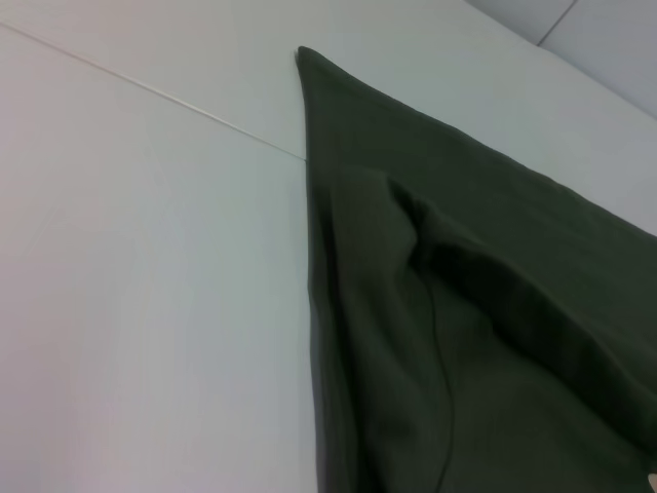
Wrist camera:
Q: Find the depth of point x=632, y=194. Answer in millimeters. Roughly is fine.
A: Around 652 mm.
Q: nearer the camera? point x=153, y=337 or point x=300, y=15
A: Point x=153, y=337.
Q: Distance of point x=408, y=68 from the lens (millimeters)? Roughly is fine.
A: Around 550 mm.
